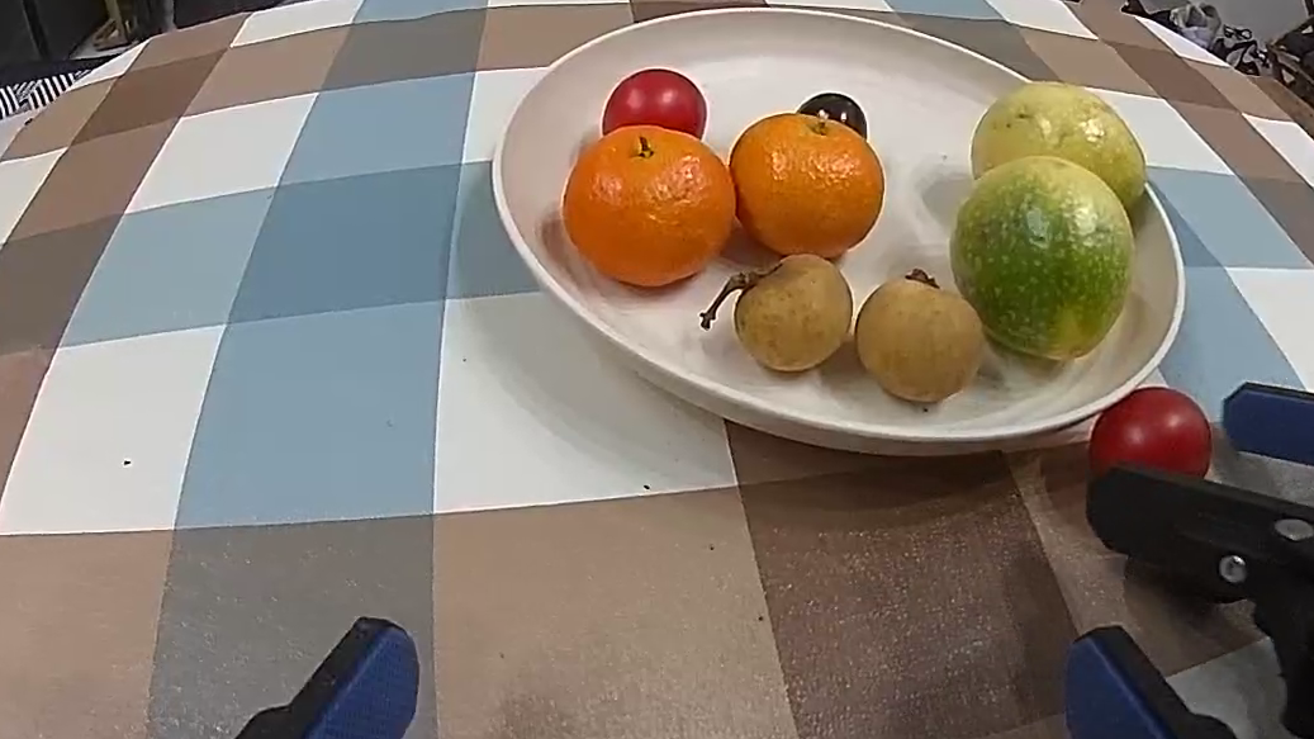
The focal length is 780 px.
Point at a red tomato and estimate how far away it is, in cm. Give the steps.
Location: (650, 95)
Opposite edges: (608, 99), (705, 104)
Span in pixels = sqrt((705 - 608)^2 + (104 - 99)^2) = 97 px
Actual span ≈ 2.8 cm
Distance = focal length * actual span / span in pixels = 780 * 2.8 / 97 = 22.5 cm
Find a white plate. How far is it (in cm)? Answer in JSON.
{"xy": [757, 61], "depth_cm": 26.9}
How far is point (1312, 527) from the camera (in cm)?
10.7
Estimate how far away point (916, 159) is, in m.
0.253
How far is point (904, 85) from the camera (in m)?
0.274
